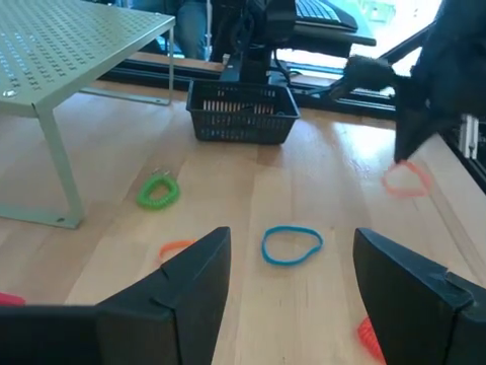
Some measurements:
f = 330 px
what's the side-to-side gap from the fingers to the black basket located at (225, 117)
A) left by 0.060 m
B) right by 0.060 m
A)
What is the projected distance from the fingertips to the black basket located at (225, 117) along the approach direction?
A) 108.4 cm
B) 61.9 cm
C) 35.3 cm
C)
